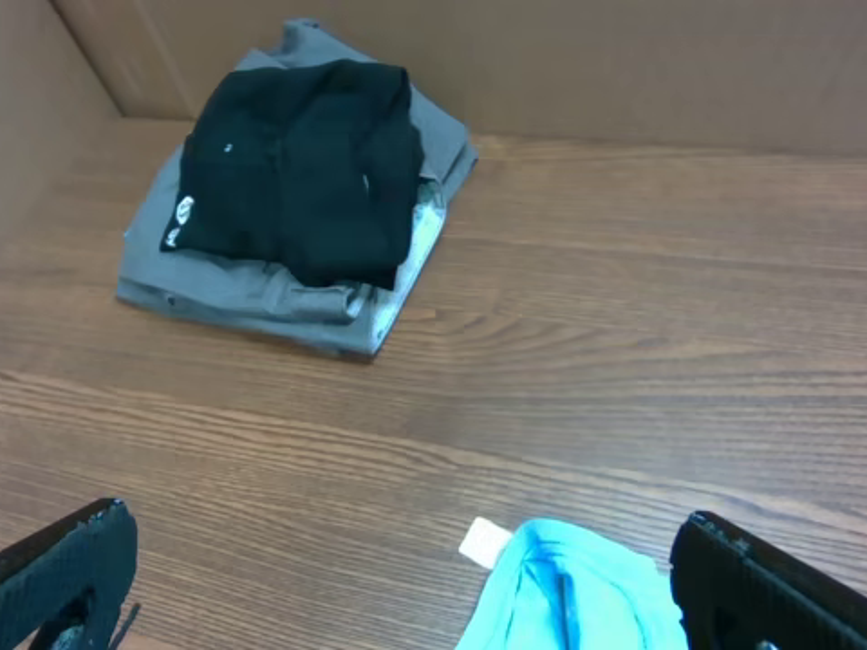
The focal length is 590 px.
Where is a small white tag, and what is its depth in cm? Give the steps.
Position in the image: (484, 542)
Endpoints: (473, 561), (495, 523)
Apparent size = sqrt((495 - 473)**2 + (561 - 523)**2) = 44 px
True size ~ 2.7 cm
Depth = focal length * true size / apparent size = 590 * 2.7 / 44 = 36.2 cm
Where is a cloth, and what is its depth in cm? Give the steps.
Position in the image: (304, 150)
Endpoints: (184, 145), (415, 187)
Apparent size = sqrt((415 - 184)**2 + (187 - 145)**2) = 235 px
True size ~ 20.3 cm
Depth = focal length * true size / apparent size = 590 * 20.3 / 235 = 51.0 cm
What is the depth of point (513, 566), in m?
0.35
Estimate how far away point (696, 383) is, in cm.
43.0
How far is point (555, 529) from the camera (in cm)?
33.4
